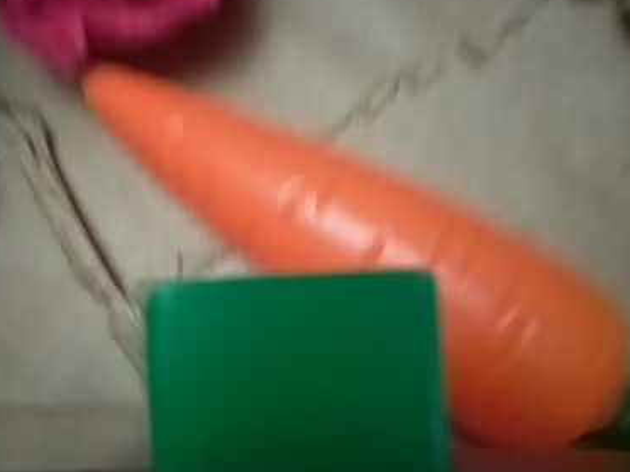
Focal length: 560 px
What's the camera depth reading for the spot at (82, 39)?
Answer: It's 3.4in away.
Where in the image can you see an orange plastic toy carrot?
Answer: (373, 249)
